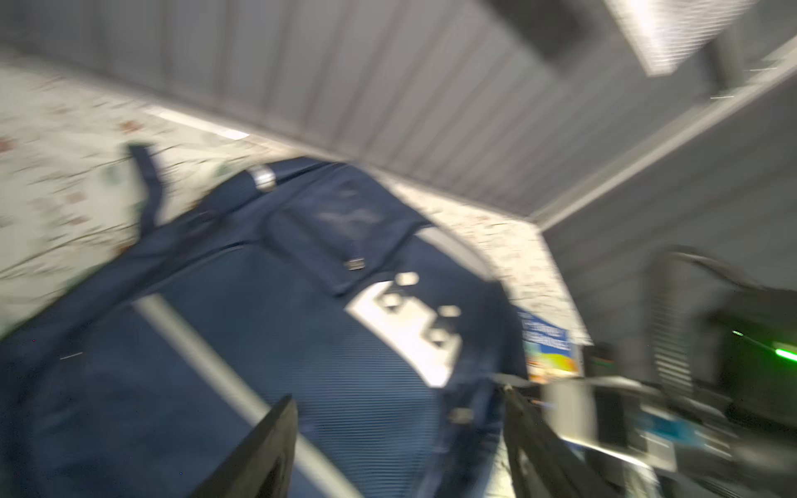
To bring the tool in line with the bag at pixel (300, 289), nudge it left.
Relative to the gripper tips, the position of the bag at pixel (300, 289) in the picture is higher.
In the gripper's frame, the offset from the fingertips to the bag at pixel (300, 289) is 0.095 m left, 0.072 m down and 0.173 m forward.
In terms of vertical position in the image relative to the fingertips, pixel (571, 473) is further down.
